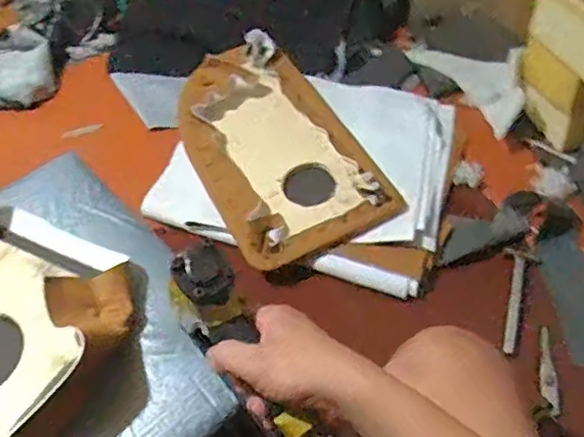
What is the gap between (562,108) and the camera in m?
0.980

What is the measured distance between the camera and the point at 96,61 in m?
1.246

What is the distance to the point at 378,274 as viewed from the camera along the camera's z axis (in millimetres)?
894

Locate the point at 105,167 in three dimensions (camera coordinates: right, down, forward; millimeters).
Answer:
(-344, -94, 1138)

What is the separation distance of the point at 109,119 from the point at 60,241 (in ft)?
1.927

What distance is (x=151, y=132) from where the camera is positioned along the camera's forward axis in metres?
1.183

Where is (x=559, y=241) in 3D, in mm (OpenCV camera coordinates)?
(381, 33, 899)

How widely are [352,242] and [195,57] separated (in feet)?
1.726

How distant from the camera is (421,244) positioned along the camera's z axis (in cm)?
91.3

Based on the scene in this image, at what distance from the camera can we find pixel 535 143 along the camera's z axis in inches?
40.68

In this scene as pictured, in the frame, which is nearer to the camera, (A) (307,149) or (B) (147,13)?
(A) (307,149)

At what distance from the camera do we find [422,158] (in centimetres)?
99.7

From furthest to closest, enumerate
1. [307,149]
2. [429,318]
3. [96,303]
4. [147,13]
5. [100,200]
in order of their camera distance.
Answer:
1. [147,13]
2. [307,149]
3. [429,318]
4. [100,200]
5. [96,303]

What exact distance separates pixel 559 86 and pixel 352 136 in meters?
0.322

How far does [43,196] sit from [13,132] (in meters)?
0.573

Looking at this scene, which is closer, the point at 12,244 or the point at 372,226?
the point at 12,244

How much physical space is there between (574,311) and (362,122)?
17.79 inches

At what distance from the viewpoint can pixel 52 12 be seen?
53.80 inches

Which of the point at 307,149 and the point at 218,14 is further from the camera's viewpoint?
the point at 218,14

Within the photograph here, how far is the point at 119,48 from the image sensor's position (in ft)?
4.127

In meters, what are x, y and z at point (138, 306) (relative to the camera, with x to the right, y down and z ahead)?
(-0.152, 0.088, 0.612)

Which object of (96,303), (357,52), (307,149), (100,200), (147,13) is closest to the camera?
(96,303)

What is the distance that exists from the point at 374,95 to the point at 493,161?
240 mm
